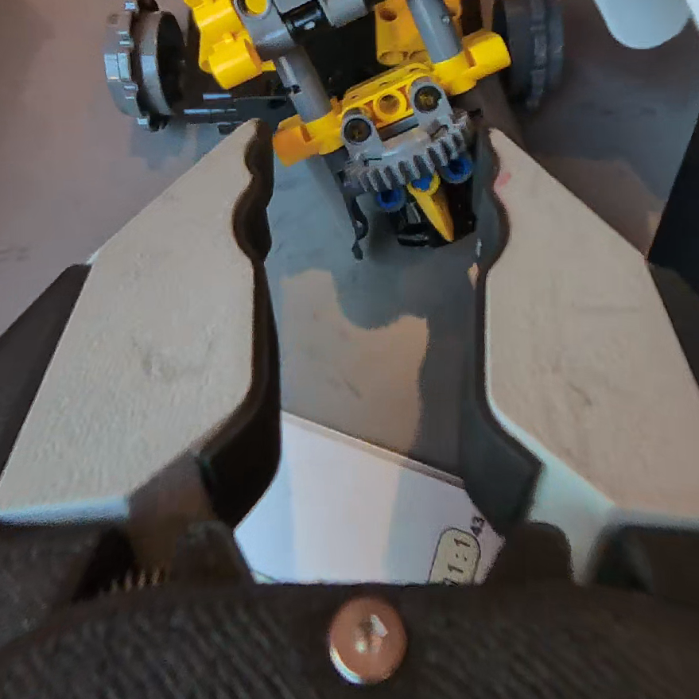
Operator: Need depth of the grey gear at (400, 161) from the camera.
Robot: Its depth is about 5.1 inches.
Operator: Estimate the real-world distance between the white booklet page at (355, 503) and the grey gear at (400, 161).
Robot: Estimated: 3.6 inches.
Operator: I'm wondering how far the spot at (91, 329) is from the spot at (88, 429).
Robot: That's roughly 0.6 inches.
Operator: Give me the depth of the spot at (91, 329).
Robot: Roughly 3.3 inches.
Operator: Roughly how far is the spot at (624, 246) from the spot at (269, 633) in the actual scene?
Robot: Close to 2.8 inches.
